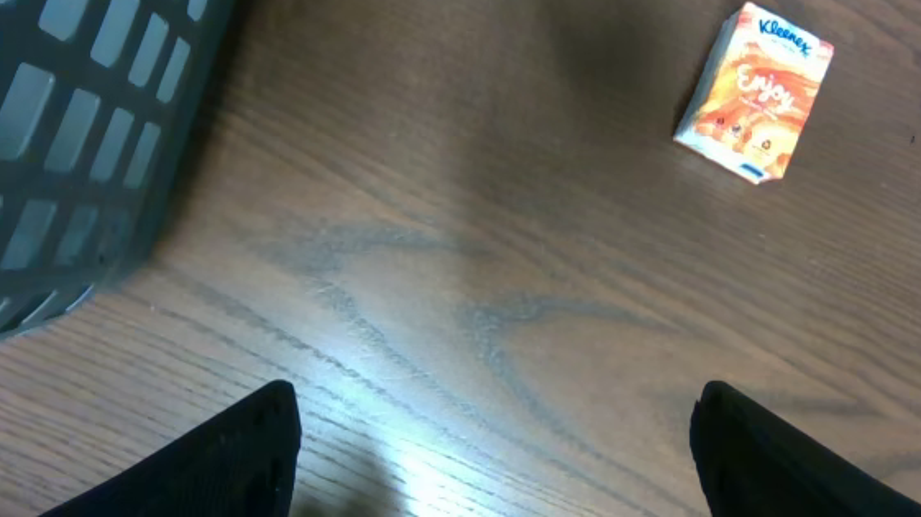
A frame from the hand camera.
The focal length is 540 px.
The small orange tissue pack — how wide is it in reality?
roughly 5 cm
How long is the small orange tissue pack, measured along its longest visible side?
roughly 7 cm
